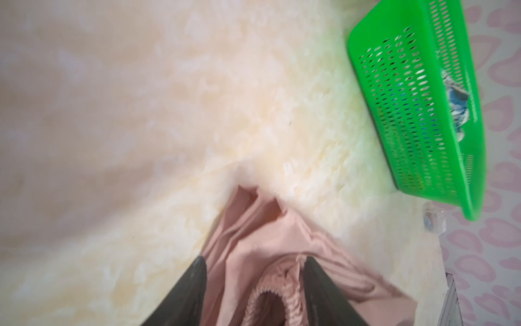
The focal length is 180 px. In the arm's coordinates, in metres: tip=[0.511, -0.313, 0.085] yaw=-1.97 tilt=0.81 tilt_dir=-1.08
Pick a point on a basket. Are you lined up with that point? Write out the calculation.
Basket: at (407, 43)
Spot straight below the gripper: (207, 239)
Error right in the picture ~ 0.209 m
Error up in the picture ~ 0.198 m
Picture right, in the arm's axes = (cos(yaw), sin(yaw)) = (cos(-1.97), sin(-1.97)) = (-0.389, -0.921)
Picture up, in the arm's axes = (-sin(yaw), cos(yaw)) = (0.921, -0.389)
Move = error right * picture right + error up * picture up = 0.209 * (-0.389, -0.921) + 0.198 * (0.921, -0.389) = (0.101, -0.270) m
Target = tip + move = (0.511, -0.313) + (0.101, -0.270) = (0.612, -0.583) m
Length of the move = sqrt(0.101**2 + (-0.270)**2) = 0.288 m
Lined up (within 0.02 m)? 0.288 >= 0.02, so no
